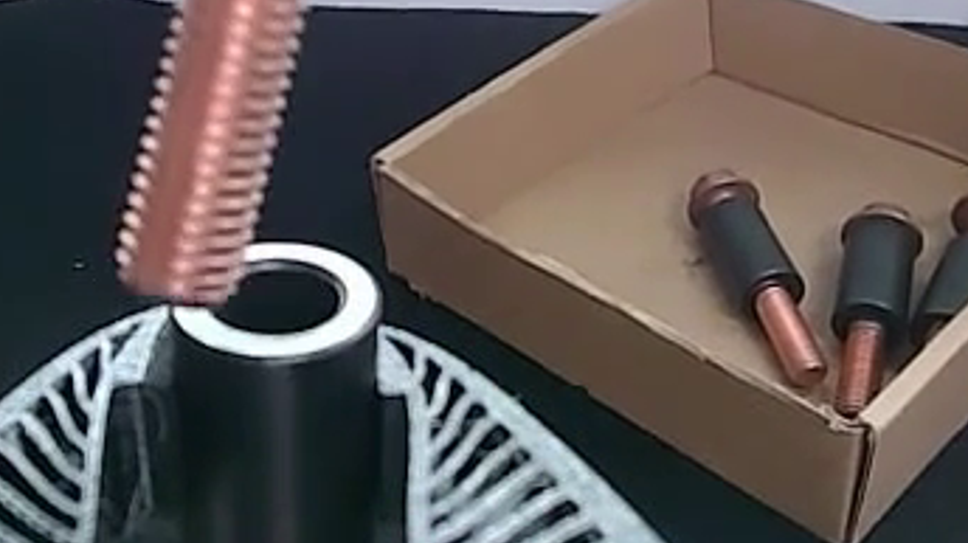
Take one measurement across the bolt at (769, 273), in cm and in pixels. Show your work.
Actual size ≈ 1.8 cm
Edge pixels: (731, 294), (791, 263)
Size in pixels = sqrt((791 - 731)^2 + (294 - 263)^2) = 68 px
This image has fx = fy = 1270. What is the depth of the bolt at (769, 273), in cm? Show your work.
Distance from the camera = focal length * actual size / size in pixels = 1270 * 1.8 / 68 = 33.6 cm
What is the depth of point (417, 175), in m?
0.38
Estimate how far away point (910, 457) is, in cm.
29.1
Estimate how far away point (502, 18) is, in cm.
52.0
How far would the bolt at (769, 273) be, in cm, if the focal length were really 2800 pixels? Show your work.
Distance from the camera = focal length * actual size / size in pixels = 2800 * 1.8 / 68 = 74.1 cm
